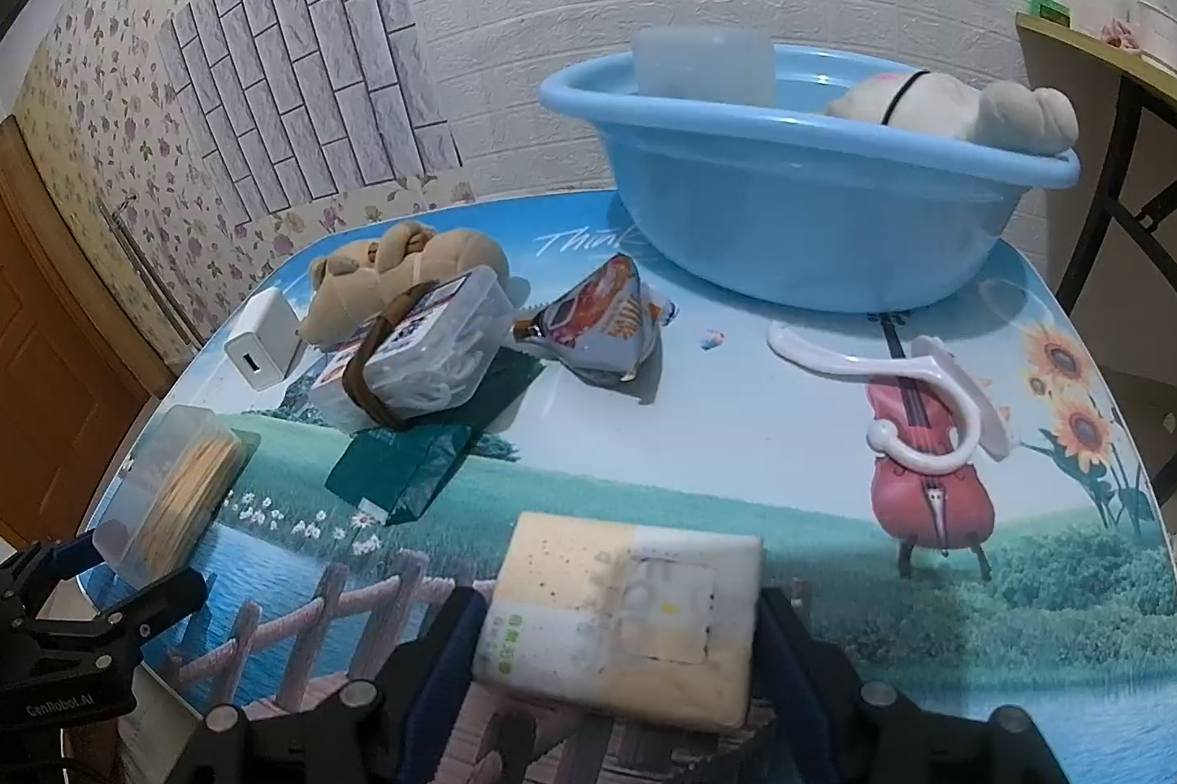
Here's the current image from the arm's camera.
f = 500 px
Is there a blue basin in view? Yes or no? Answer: Yes.
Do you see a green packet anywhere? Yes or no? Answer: Yes.
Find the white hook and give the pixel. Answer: (x=971, y=411)
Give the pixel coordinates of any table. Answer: (x=704, y=469)
